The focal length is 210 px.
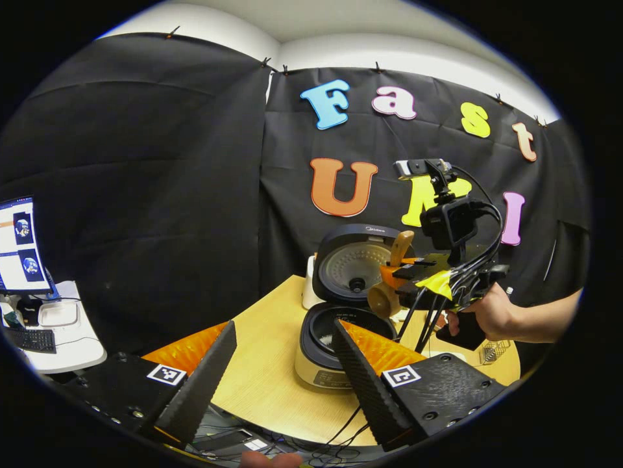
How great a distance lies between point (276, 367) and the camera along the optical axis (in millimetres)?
398

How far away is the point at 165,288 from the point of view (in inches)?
25.79

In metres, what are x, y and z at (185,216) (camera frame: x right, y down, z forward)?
(-0.484, -0.081, 0.691)

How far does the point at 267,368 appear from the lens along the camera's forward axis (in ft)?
1.268

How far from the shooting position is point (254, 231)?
103.1 cm

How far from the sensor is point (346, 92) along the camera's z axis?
0.829 metres

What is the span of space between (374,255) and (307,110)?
0.918m

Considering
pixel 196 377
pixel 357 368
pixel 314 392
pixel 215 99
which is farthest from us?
pixel 215 99

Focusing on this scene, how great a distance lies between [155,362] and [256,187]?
100.1 centimetres

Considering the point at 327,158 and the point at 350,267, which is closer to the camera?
the point at 350,267

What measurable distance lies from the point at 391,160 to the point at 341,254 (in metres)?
0.682

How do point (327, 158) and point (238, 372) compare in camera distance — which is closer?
point (238, 372)

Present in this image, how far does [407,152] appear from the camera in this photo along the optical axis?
0.827 m

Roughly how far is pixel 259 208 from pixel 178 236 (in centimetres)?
45.8

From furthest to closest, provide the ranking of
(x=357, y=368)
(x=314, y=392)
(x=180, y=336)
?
1. (x=180, y=336)
2. (x=314, y=392)
3. (x=357, y=368)

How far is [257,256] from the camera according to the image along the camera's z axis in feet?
3.541

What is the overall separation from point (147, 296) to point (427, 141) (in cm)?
143.0

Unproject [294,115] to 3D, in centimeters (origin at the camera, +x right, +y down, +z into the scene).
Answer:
(-7.3, -69.9, 91.3)

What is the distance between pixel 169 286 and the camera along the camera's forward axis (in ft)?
2.190

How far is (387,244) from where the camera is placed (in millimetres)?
376

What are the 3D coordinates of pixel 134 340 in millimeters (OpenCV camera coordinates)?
(-734, 519, 512)

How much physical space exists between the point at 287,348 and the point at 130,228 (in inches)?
26.37

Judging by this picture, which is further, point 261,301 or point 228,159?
point 228,159
